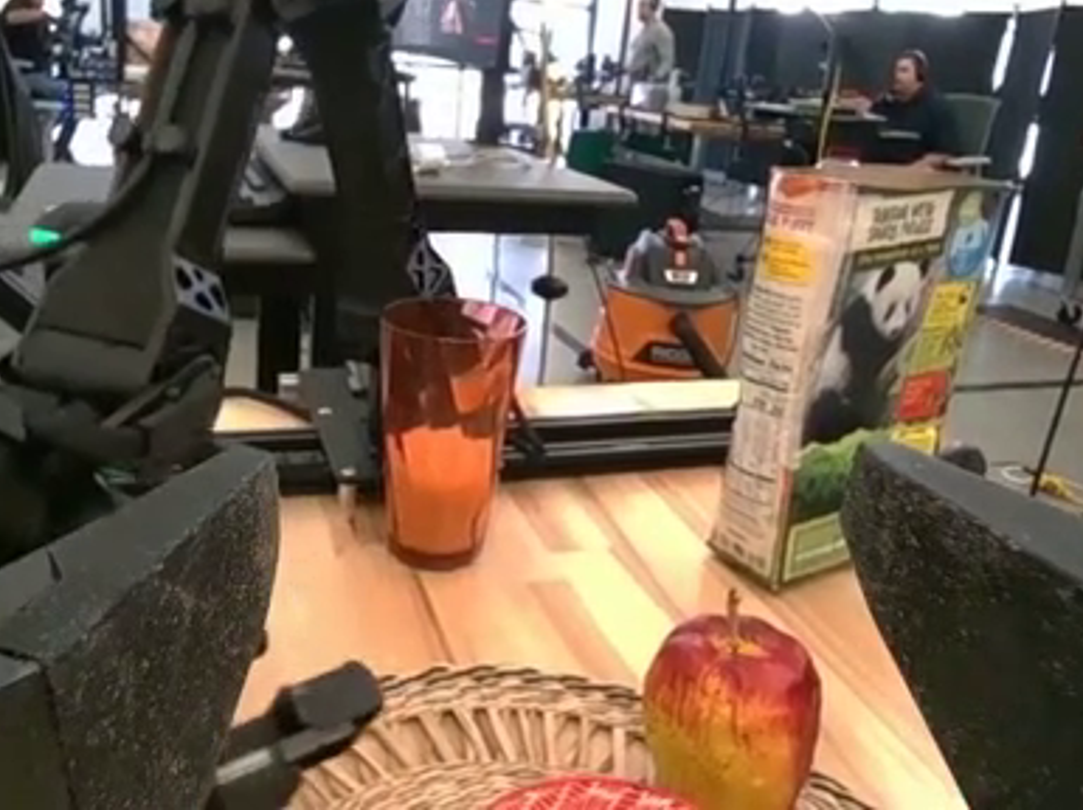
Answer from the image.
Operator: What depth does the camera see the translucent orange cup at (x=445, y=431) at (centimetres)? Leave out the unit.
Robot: 55.1
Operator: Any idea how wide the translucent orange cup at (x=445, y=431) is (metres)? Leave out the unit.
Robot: 0.075
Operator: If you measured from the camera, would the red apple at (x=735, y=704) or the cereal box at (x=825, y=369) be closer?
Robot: red apple
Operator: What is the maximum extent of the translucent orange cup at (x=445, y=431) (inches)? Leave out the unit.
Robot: 6.6
